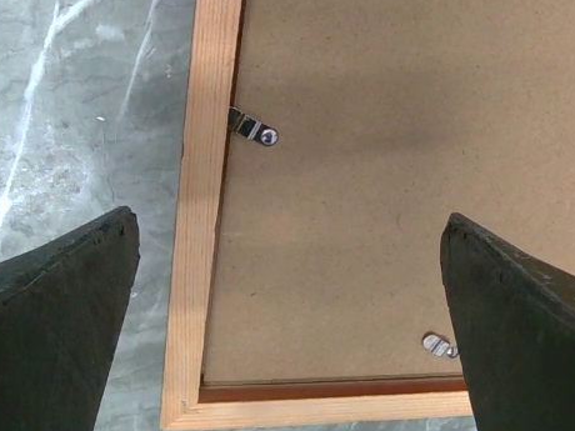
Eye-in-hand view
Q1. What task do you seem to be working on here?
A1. Handling a frame's back fastenings

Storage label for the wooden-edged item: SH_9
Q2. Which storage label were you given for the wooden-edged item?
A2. SH_9

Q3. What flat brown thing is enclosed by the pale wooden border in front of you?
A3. Board

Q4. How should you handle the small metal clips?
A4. Turn them gently, without forcing

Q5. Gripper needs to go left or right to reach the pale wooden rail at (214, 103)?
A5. left

